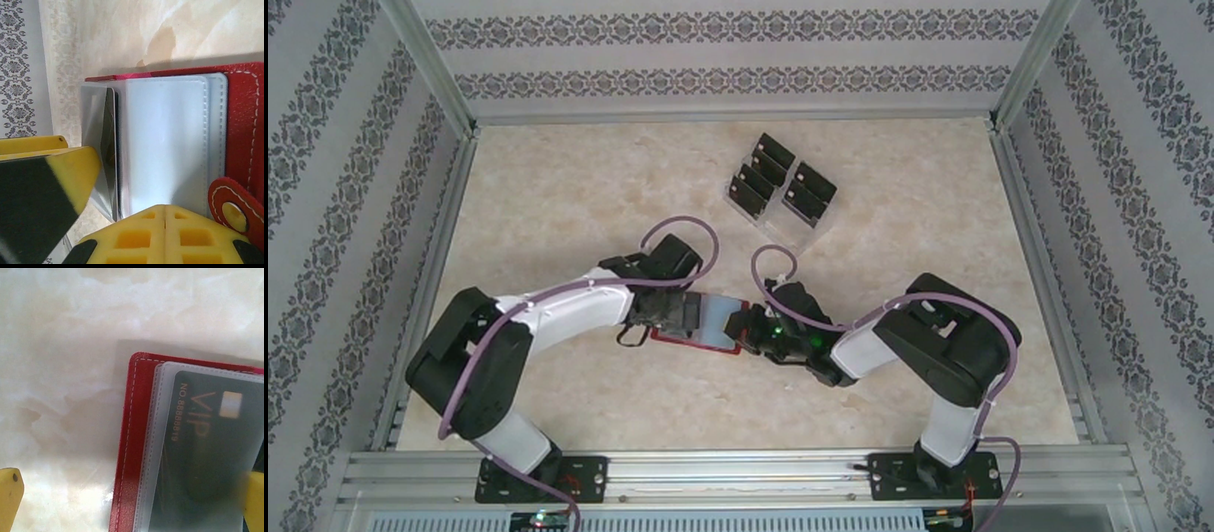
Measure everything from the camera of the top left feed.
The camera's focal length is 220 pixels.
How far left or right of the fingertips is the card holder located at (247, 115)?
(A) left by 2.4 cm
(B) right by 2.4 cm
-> B
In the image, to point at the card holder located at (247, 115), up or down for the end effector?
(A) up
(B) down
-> A
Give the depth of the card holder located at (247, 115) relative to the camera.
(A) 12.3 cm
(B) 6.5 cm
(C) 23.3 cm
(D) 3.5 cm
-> B
